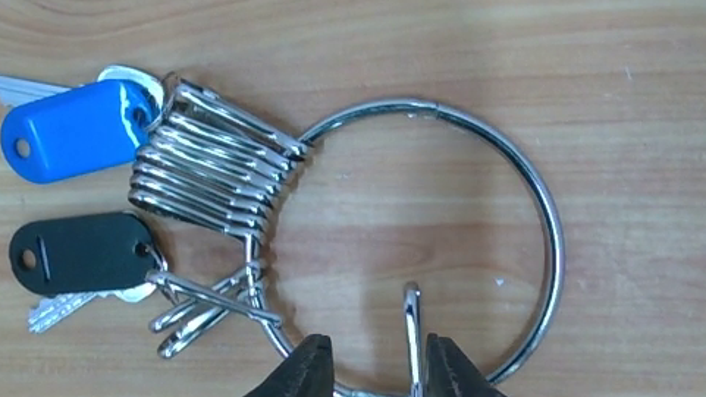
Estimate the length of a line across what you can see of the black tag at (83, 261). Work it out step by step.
Real span: about 2.1 cm
Edge pixels: (79, 217), (86, 291)
Span in the image = sqrt((86 - 79)^2 + (291 - 217)^2) = 74 px
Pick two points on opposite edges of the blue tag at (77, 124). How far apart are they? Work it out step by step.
Real span: about 2.2 cm
Edge pixels: (68, 91), (91, 172)
Span in the image = sqrt((91 - 68)^2 + (172 - 91)^2) = 84 px
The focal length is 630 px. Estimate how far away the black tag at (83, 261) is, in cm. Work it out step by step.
Distance = focal length * real span / span in the image = 630 * 2.1 / 74 = 17.9 cm
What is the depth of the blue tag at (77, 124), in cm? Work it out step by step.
Distance = focal length * real span / span in the image = 630 * 2.2 / 84 = 16.5 cm
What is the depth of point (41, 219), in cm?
18.3
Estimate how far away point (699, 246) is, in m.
0.16
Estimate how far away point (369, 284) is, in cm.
17.2
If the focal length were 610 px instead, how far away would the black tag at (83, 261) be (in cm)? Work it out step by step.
Distance = focal length * real span / span in the image = 610 * 2.1 / 74 = 17.3 cm
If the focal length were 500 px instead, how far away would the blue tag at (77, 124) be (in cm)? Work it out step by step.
Distance = focal length * real span / span in the image = 500 * 2.2 / 84 = 13.1 cm
